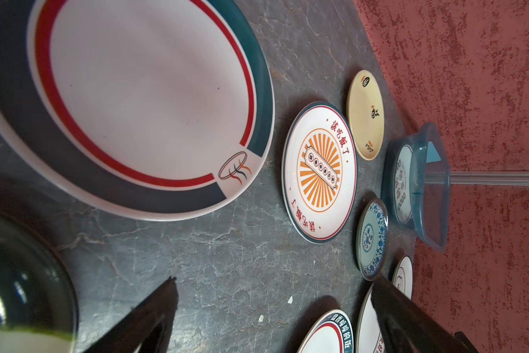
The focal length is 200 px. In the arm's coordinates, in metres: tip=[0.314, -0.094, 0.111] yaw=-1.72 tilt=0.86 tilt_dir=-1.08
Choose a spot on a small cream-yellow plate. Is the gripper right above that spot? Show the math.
Small cream-yellow plate: at (366, 115)
Going straight down, the gripper lands at: (189, 240)
Error right in the image ~ 0.344 m
Error up in the image ~ 0.165 m
Image right, in the arm's axes = (cos(yaw), sin(yaw)) = (cos(-1.72), sin(-1.72)) = (-0.149, -0.989)
Image up, in the arm's axes = (-sin(yaw), cos(yaw)) = (0.989, -0.149)
Move = error right * image right + error up * image up = 0.344 * (-0.149, -0.989) + 0.165 * (0.989, -0.149) = (0.112, -0.365) m
Target = tip + move = (0.314, -0.094) + (0.112, -0.365) = (0.426, -0.459) m
Length of the move = sqrt(0.112**2 + (-0.365)**2) = 0.382 m
Lined up (within 0.02 m)? 0.382 >= 0.02, so no
